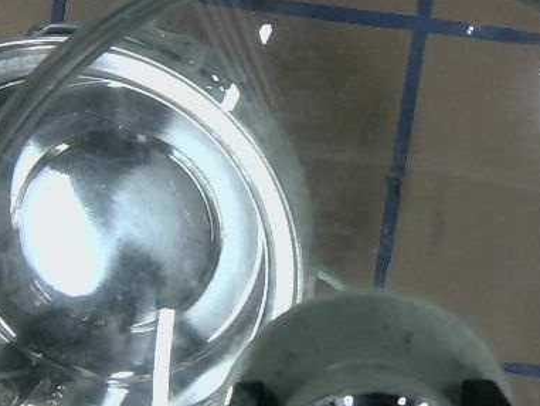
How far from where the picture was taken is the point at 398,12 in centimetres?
43.4

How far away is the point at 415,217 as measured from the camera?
463 mm

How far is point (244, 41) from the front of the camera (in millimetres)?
445

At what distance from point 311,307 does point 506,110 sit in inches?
13.50

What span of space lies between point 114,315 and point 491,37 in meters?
0.300

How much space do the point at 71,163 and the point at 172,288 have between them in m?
0.086

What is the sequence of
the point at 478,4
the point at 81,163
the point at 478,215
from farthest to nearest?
the point at 478,215, the point at 478,4, the point at 81,163

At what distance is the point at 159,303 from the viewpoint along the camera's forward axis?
0.365 metres

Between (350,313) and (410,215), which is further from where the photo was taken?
(410,215)

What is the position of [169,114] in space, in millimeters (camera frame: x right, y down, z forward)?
(-50, -44, 331)

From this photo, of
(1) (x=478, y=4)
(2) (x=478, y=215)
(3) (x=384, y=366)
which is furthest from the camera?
(2) (x=478, y=215)

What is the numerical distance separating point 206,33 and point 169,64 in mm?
135

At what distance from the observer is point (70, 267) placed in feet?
1.147

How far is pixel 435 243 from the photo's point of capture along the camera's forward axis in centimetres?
46.6

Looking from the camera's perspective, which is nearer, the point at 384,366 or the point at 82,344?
the point at 384,366

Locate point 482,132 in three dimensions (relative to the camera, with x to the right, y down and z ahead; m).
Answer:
(0.149, -0.049, 0.448)

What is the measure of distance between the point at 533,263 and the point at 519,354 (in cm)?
7.0

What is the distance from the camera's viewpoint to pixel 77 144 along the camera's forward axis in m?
0.338

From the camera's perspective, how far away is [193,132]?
0.337 m

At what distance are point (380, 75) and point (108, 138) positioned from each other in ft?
0.647

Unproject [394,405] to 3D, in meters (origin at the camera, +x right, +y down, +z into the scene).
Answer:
(0.024, 0.039, 0.127)

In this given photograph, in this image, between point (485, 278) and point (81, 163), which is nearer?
point (81, 163)

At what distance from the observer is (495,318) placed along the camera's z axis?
1.560 ft
